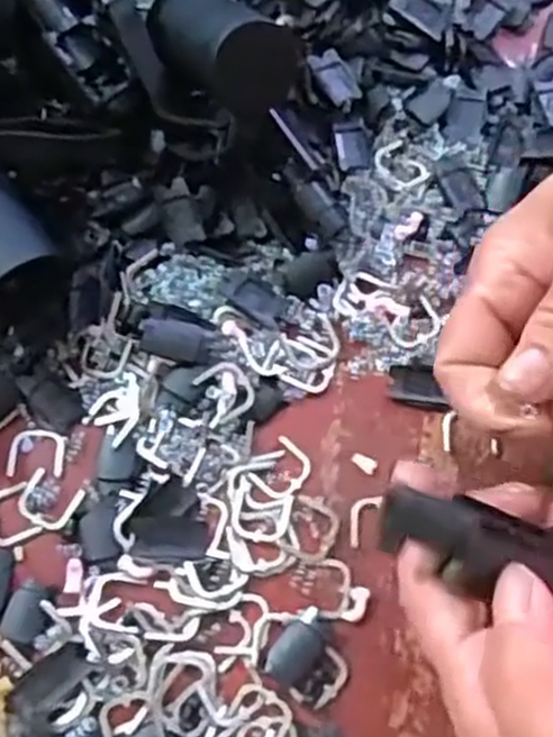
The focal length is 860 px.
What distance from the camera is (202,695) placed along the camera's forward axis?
0.870 feet

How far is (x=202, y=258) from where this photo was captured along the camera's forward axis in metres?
0.31

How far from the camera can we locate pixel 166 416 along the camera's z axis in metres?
0.30

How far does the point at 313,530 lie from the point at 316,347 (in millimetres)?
65

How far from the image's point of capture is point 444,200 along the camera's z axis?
0.32m

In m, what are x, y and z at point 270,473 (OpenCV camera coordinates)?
(-0.002, 0.035, 0.293)

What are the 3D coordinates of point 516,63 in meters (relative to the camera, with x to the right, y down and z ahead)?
(0.098, -0.124, 0.344)

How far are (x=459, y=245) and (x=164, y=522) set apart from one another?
5.68 inches

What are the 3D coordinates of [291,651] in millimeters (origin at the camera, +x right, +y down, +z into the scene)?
(5, 87, 270)

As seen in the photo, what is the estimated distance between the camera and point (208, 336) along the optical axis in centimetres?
30.2

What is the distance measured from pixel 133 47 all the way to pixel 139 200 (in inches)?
2.07

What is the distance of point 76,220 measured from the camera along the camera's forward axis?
1.044 feet

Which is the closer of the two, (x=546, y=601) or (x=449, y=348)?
(x=546, y=601)

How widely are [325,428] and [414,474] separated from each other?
34 millimetres

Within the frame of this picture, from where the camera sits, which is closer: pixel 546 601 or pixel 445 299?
pixel 546 601

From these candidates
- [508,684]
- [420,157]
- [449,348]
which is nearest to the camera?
[508,684]

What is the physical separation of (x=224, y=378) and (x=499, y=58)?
172mm

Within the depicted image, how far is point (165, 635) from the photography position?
0.28 m

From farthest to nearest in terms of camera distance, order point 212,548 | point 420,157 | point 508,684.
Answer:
point 420,157
point 212,548
point 508,684

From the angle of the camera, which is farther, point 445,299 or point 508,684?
point 445,299

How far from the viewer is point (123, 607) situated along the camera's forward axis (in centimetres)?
27.9

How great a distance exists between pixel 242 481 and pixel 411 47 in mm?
178

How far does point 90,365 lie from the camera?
31.1cm
